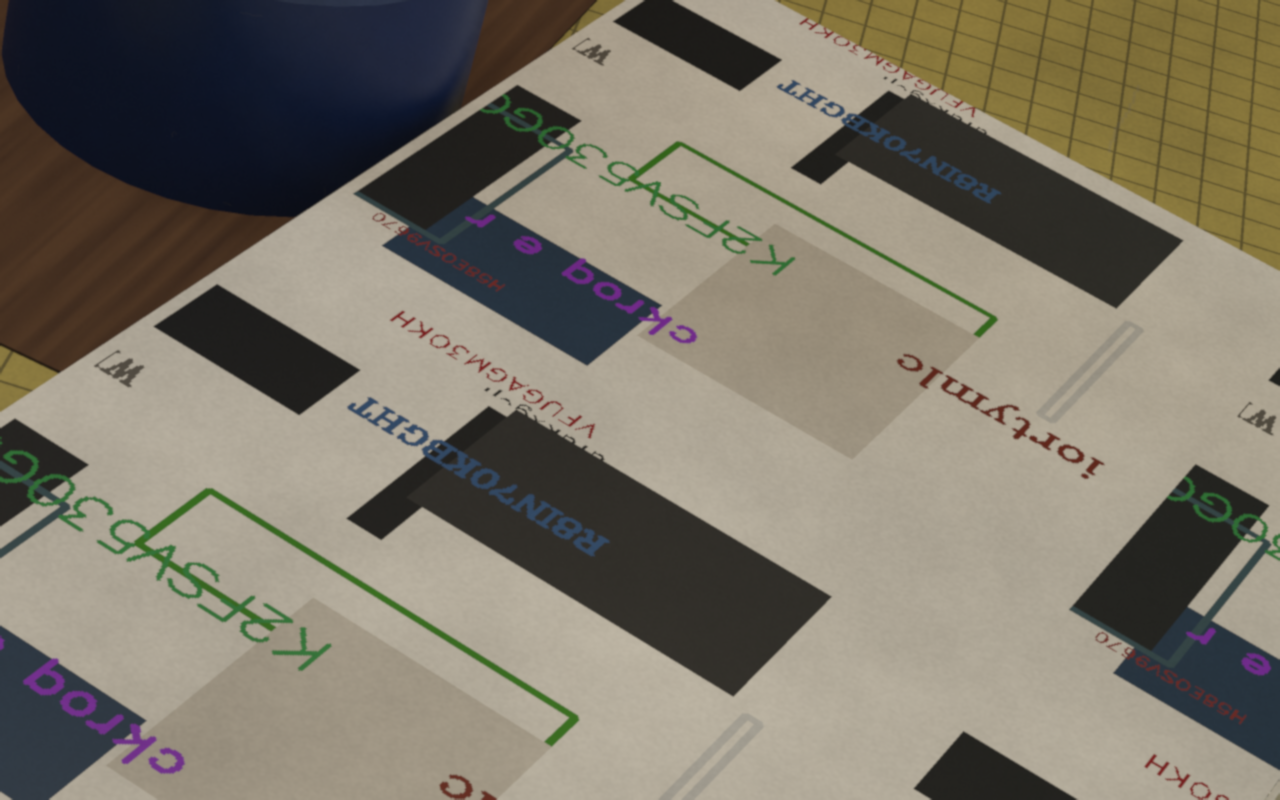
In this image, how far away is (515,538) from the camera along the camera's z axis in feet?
1.493

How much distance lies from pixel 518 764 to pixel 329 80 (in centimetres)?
13.6

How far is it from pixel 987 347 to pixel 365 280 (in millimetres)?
98

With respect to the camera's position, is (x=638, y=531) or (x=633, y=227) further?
(x=633, y=227)

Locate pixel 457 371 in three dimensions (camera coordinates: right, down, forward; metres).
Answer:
(-0.026, -0.004, 0.481)

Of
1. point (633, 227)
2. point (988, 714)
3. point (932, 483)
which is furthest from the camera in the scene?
point (633, 227)

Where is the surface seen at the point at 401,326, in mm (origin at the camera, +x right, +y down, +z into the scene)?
(-35, -11, 486)

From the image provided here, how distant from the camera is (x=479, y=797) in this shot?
41.5 cm

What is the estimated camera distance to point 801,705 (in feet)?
1.453

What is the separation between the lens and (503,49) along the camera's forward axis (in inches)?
22.88

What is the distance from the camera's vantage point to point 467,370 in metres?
0.481

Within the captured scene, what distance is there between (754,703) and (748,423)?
60mm

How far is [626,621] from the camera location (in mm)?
447

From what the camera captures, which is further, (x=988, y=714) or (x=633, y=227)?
(x=633, y=227)

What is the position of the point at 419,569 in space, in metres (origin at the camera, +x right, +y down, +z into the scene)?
(-0.029, 0.023, 0.445)

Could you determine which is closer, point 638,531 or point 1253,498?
point 638,531

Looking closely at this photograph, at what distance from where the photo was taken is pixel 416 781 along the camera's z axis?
41.4 cm

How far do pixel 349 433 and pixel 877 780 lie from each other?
0.089m

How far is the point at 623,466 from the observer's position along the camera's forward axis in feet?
1.552

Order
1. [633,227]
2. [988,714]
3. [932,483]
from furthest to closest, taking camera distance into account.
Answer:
[633,227]
[932,483]
[988,714]

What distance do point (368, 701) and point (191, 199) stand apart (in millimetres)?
127

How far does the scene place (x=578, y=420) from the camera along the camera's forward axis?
47.9cm
